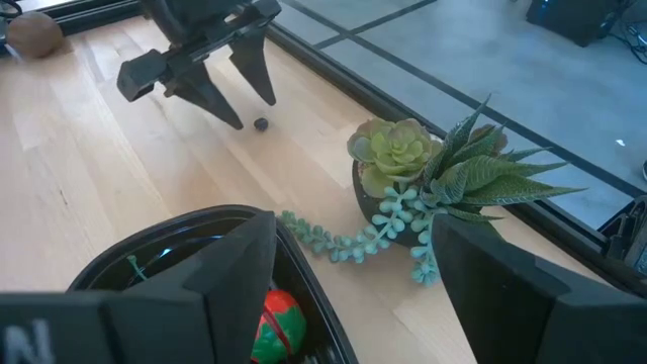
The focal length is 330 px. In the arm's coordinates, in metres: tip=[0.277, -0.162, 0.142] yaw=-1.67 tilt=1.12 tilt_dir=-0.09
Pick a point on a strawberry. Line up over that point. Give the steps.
Strawberry: pixel (275, 324)
Spot straight below the gripper: (344, 342)
Gap right in the picture ~ -0.040 m
Gap up in the picture ~ 0.012 m
Picture right, in the arm's axes = (cos(yaw), sin(yaw)) = (cos(-1.67), sin(-1.67)) = (-0.099, -0.995)
Picture up, in the arm's axes = (-sin(yaw), cos(yaw)) = (0.995, -0.099)
Move = gap right * picture right + gap up * picture up = -0.040 * (-0.099, -0.995) + 0.012 * (0.995, -0.099) = (0.016, 0.039) m
New position = tip + move = (0.277, -0.162) + (0.016, 0.039) = (0.293, -0.123) m
Length of the move = sqrt(0.016**2 + 0.039**2) = 0.042 m
Lined up to begin with (within 0.02 m)? 0.042 >= 0.02, so no
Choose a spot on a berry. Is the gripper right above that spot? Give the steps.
Berry: pixel (261, 124)
Spot straight below the gripper: (344, 342)
Gap right in the picture ~ -0.082 m
Gap up in the picture ~ 0.235 m
Picture right, in the arm's axes = (cos(yaw), sin(yaw)) = (cos(-1.67), sin(-1.67)) = (-0.099, -0.995)
Picture up, in the arm's axes = (-sin(yaw), cos(yaw)) = (0.995, -0.099)
Move = gap right * picture right + gap up * picture up = -0.082 * (-0.099, -0.995) + 0.235 * (0.995, -0.099) = (0.242, 0.058) m
New position = tip + move = (0.277, -0.162) + (0.242, 0.058) = (0.519, -0.104) m
Length of the move = sqrt(0.242**2 + 0.058**2) = 0.249 m
Lined up (within 0.02 m)? 0.249 >= 0.02, so no
